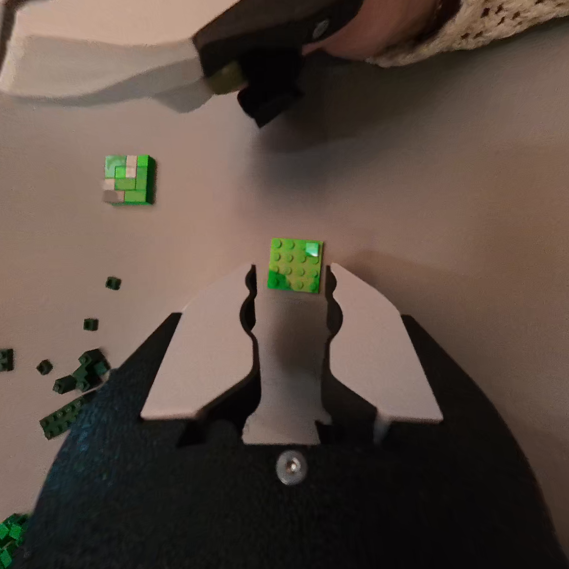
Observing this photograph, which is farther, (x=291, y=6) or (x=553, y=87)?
(x=553, y=87)

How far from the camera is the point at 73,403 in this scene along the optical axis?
179mm

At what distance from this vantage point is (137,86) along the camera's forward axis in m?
0.079

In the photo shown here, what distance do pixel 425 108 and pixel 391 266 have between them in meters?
0.096

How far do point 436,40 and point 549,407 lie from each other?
200mm

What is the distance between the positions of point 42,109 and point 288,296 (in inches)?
9.14

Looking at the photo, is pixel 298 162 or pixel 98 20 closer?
pixel 98 20

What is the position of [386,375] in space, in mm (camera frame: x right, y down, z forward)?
(28, 25, 71)

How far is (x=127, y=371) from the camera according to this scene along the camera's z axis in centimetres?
7.3

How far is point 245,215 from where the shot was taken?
0.172 meters

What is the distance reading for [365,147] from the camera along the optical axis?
160mm

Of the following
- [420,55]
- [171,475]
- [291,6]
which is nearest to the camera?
[171,475]

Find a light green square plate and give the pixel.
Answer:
(296, 265)

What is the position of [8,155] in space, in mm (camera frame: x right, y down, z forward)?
(-209, -98, 203)

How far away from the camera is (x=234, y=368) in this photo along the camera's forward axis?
0.240 ft

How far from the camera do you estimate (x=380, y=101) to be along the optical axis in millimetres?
158

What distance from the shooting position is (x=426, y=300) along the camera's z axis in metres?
0.152

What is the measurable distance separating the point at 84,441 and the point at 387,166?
18.0 centimetres
